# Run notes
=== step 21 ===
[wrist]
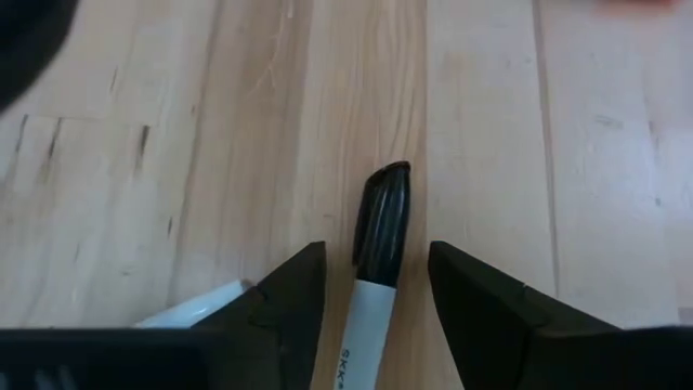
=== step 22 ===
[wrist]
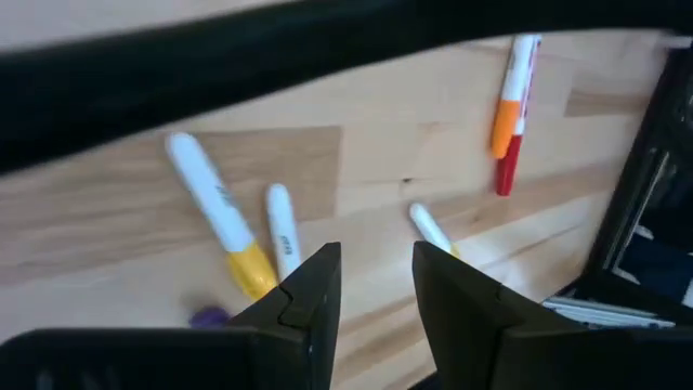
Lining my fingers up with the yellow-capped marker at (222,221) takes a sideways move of 5.9 centimetres left.
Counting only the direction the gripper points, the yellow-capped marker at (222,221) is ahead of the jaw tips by 2.7 centimetres.
